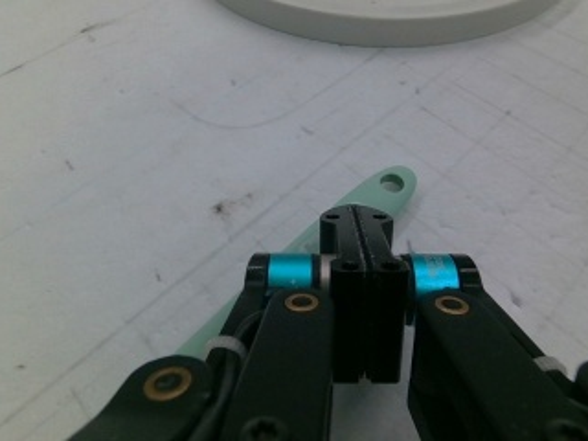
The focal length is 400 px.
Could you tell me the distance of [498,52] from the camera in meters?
0.159

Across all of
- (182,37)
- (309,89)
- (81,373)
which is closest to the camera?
(81,373)

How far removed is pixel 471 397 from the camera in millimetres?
51

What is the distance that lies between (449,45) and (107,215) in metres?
0.147

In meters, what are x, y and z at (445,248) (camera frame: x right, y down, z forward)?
(0.044, 0.008, 0.114)

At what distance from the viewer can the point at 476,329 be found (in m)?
0.062

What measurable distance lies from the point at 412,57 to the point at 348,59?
26 millimetres

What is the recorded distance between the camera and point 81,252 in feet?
0.400

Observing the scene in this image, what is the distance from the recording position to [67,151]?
14.4cm

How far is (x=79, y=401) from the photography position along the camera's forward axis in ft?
0.327

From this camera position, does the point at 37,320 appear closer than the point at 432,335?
No

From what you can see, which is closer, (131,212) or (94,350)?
(94,350)

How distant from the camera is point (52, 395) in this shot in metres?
0.101

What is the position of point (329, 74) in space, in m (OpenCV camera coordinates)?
(0.014, -0.058, 0.157)

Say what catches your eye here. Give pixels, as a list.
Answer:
- pale green strip [388, 184]

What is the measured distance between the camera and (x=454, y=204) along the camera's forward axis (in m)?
0.122

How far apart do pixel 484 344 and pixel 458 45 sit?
0.473ft

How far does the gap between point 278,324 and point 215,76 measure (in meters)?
0.125
